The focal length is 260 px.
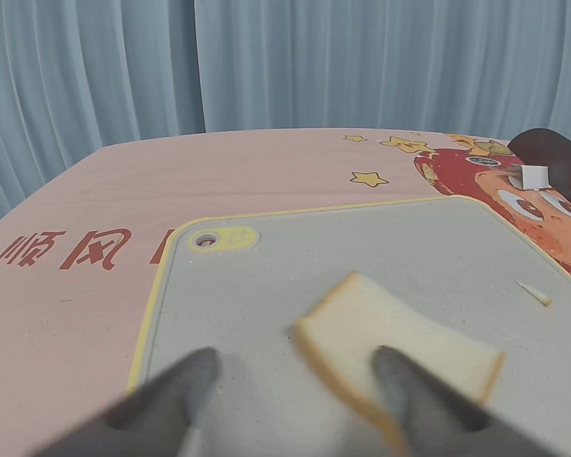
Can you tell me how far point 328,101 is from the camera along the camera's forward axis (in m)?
0.840

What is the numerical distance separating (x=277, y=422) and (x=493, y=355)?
0.304ft

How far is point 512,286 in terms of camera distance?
0.114 m

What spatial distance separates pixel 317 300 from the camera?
0.386ft

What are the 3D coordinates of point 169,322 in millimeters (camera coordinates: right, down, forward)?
(-53, 43, 107)

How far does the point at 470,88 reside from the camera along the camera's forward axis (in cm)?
78.5

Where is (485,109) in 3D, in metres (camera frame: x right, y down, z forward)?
(0.851, -0.507, 0.855)

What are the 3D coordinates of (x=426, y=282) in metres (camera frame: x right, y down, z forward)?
(0.074, 0.028, 0.123)

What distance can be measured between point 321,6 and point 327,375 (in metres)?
0.965

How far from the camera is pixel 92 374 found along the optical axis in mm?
84

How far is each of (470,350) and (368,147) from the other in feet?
1.002

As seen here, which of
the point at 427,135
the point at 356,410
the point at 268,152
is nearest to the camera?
the point at 356,410

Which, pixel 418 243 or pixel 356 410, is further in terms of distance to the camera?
pixel 418 243

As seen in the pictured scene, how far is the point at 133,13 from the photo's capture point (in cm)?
62.2

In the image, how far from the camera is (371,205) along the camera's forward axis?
0.196 m

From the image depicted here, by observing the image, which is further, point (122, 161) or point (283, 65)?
point (283, 65)

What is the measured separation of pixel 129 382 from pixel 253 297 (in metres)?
0.066

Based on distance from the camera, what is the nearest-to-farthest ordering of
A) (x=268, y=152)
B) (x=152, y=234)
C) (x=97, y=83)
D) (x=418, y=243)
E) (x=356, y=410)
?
(x=356, y=410), (x=418, y=243), (x=152, y=234), (x=268, y=152), (x=97, y=83)

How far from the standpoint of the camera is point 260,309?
0.113m

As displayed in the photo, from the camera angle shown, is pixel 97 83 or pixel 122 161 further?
pixel 97 83

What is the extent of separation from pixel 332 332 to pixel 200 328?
5.7 cm

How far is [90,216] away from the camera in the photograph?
199mm

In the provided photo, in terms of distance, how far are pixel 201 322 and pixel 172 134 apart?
92.2 centimetres
